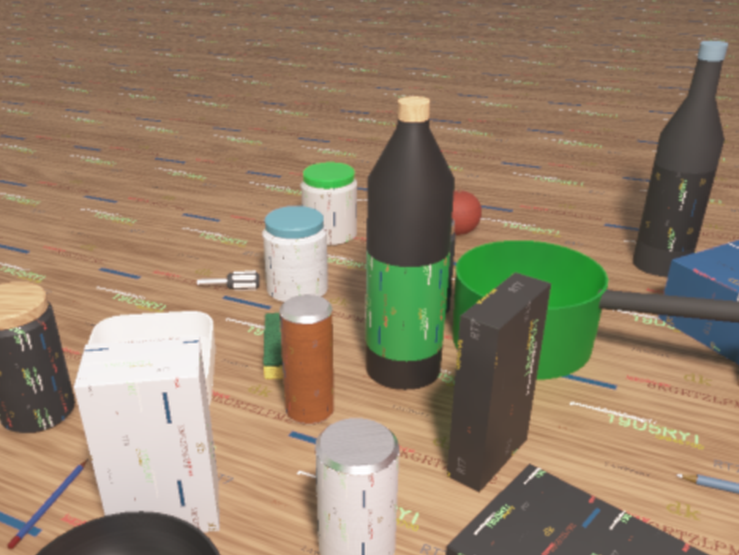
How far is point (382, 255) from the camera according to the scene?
777 mm

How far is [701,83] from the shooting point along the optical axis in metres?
0.99

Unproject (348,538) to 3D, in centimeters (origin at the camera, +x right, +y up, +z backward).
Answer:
(-1.7, -20.9, -59.1)

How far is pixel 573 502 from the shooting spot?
26.91 inches

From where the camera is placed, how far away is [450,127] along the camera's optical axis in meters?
1.69

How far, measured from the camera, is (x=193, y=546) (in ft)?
1.95

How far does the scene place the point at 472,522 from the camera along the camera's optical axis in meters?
0.66

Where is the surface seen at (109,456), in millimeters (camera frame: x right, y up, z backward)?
(-215, -147, -595)

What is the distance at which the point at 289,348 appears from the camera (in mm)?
744

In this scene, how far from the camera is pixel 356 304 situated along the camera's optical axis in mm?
1013

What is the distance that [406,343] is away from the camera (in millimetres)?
817
